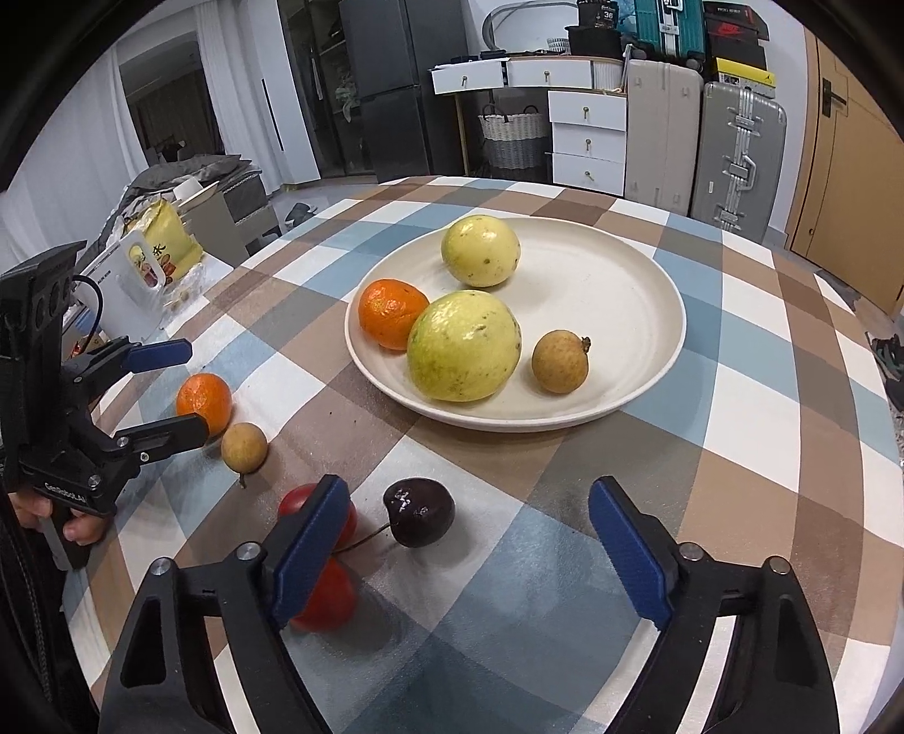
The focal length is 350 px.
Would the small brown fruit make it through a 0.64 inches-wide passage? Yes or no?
no
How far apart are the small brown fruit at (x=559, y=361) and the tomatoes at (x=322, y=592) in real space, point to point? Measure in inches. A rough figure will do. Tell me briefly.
Somewhere around 6 inches.
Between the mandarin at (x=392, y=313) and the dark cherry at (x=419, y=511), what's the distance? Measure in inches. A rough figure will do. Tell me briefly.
Straight line: 5 inches.
